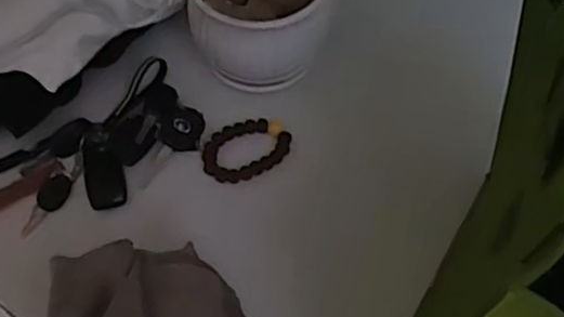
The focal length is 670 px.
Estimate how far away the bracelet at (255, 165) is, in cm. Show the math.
Edges: (202, 164), (291, 136)
Physical size ≈ 8.9 cm
Apparent size = √((291 - 202)² + (164 - 136)²) = 93 px
Depth = focal length · physical size / apparent size = 670 · 8.9 / 93 = 64.1 cm
